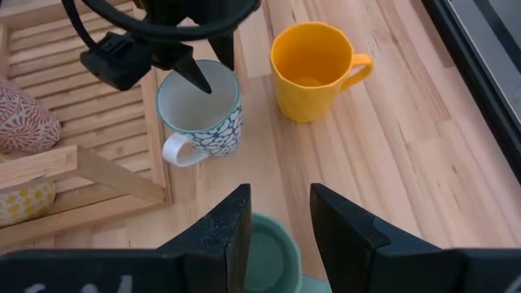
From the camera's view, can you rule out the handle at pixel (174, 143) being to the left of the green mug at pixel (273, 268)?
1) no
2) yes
1
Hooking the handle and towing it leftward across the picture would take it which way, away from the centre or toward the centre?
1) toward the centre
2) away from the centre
2
